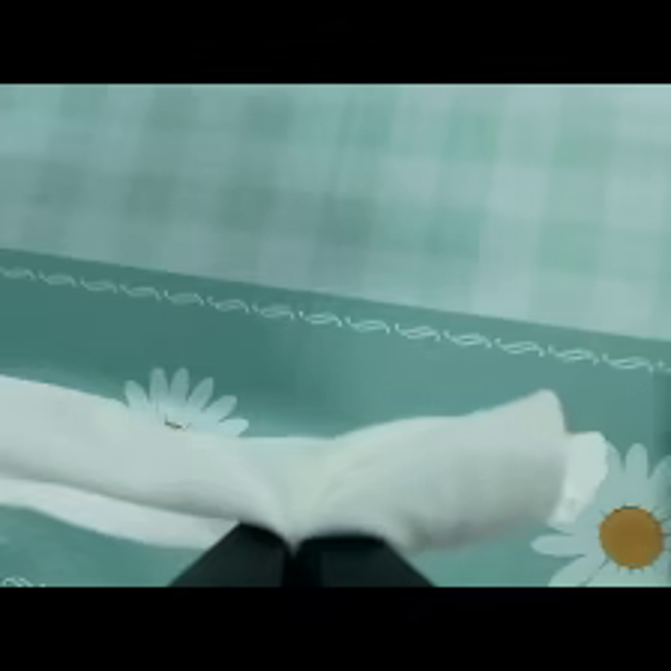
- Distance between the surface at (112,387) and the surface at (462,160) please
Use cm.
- 32.7 cm
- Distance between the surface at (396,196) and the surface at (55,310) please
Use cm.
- 28.8 cm
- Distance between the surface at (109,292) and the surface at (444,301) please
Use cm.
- 26.5 cm
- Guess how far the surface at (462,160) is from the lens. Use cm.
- 53.9 cm
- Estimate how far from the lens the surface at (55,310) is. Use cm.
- 55.6 cm
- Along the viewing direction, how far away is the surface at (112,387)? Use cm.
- 53.3 cm
